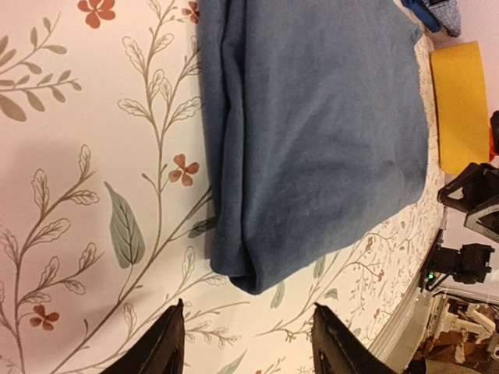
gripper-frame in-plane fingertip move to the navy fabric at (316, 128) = Right by 3.9 cm, up by 5.2 cm.
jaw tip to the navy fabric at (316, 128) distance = 10.6 cm.
